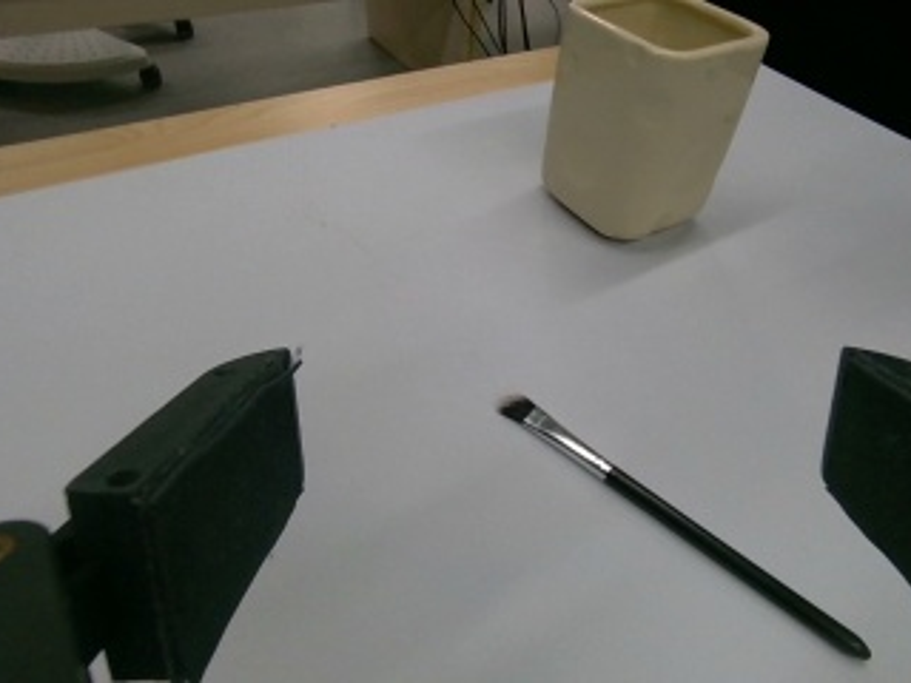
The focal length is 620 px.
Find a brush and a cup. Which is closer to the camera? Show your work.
Brush: pixel (636, 493), depth ≈ 23.3 cm
Cup: pixel (650, 106), depth ≈ 28.4 cm
Compare the depths: 23.3 < 28.4
Closer to the camera: brush
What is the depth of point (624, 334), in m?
0.299
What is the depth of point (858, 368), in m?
0.087
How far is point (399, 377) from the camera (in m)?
0.266
